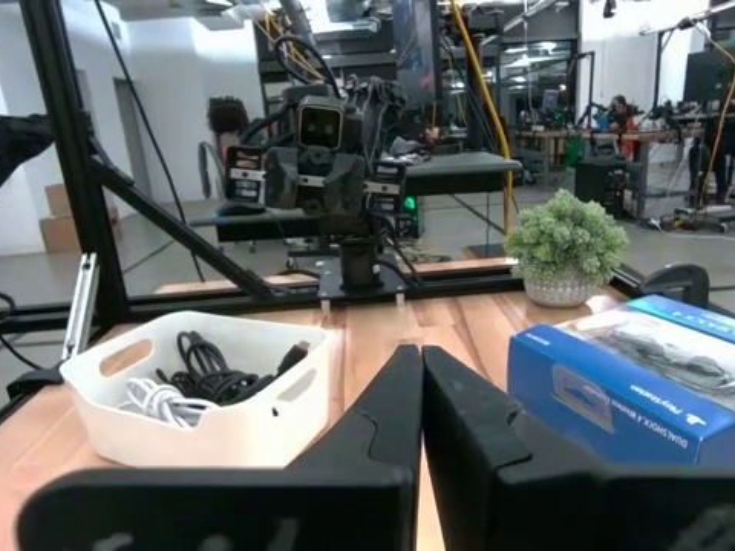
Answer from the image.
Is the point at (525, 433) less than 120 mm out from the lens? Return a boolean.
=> True
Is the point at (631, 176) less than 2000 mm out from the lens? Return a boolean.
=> False
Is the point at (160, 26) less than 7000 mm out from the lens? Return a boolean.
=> True
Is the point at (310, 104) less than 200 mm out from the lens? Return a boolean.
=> False
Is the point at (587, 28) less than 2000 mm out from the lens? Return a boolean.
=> False
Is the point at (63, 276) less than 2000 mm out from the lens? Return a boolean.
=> False
